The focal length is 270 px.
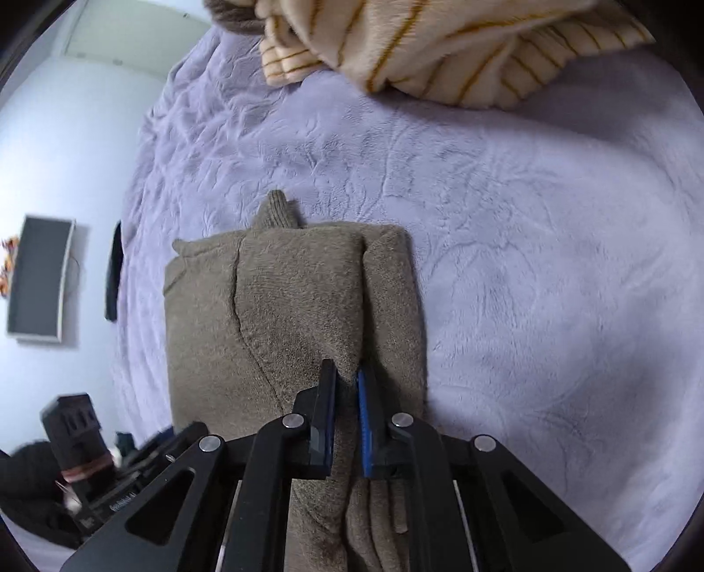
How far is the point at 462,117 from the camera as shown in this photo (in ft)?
0.299

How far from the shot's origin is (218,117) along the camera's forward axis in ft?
0.951

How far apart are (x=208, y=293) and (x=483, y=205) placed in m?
0.164

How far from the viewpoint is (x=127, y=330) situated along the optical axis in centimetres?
47.3

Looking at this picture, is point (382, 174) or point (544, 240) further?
point (382, 174)

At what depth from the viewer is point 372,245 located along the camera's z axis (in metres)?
0.120

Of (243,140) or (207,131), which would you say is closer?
(243,140)

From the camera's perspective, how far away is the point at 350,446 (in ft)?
0.351

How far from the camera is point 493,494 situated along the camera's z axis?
4.6cm

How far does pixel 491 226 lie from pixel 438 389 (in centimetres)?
6.9

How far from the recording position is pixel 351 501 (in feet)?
0.348

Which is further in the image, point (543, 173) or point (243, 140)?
point (243, 140)

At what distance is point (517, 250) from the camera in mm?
88

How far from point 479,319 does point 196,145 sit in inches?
17.62

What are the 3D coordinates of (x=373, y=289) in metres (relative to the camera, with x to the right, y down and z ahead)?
(0.012, -0.005, 0.119)

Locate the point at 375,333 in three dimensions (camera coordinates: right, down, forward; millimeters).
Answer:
(13, 14, 117)

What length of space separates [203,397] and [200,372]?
0.018 meters

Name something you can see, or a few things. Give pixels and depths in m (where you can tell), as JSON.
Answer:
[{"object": "striped fleece", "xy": [440, 48]}, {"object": "dark framed panel", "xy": [39, 276]}, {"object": "sweater", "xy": [273, 308], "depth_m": 0.131}]
